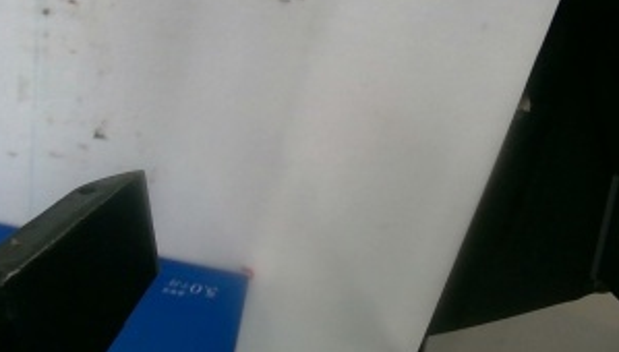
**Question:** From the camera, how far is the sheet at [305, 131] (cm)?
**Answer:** The sheet at [305, 131] sits about 29.3 centimeters away.

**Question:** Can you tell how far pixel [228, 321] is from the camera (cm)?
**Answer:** Somewhere near 27.8 centimeters.

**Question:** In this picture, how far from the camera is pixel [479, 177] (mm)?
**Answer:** 306 millimeters, roughly.

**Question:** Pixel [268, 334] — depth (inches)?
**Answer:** I'd estimate 13.7 inches.

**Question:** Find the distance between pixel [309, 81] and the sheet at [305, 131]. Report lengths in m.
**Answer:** approx 0.032 meters

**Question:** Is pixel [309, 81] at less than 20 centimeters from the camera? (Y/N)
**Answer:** N.

